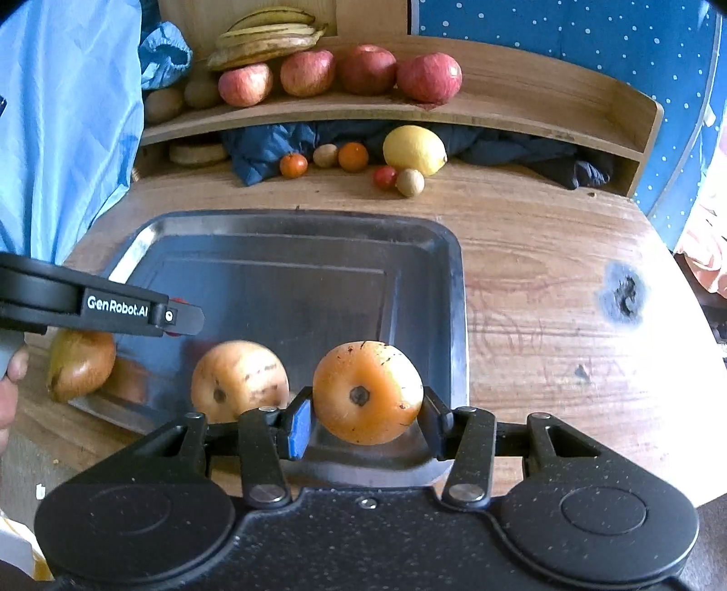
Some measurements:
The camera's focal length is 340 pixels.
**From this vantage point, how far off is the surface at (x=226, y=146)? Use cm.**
36.2cm

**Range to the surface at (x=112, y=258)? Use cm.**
27.8cm

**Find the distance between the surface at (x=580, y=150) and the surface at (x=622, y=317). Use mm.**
222mm

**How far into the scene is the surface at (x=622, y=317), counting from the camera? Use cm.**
21.5cm

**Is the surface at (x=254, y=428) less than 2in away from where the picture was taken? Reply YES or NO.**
NO

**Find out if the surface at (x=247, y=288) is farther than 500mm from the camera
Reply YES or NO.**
NO

